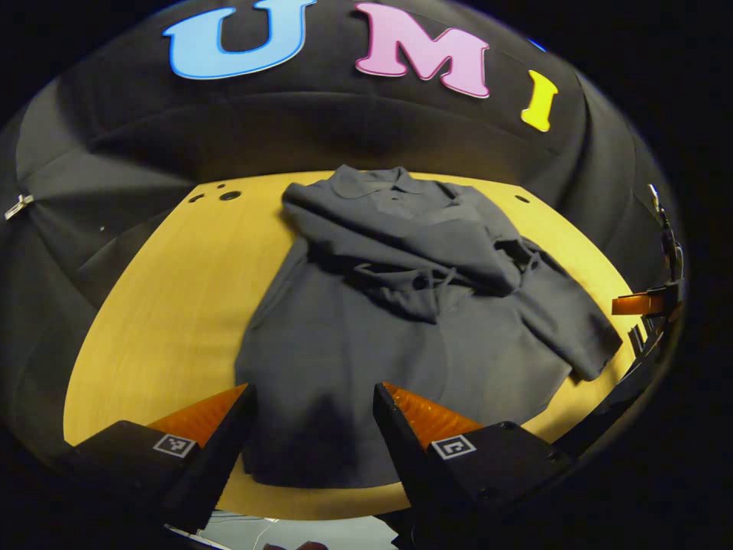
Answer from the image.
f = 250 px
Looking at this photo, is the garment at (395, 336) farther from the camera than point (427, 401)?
Yes
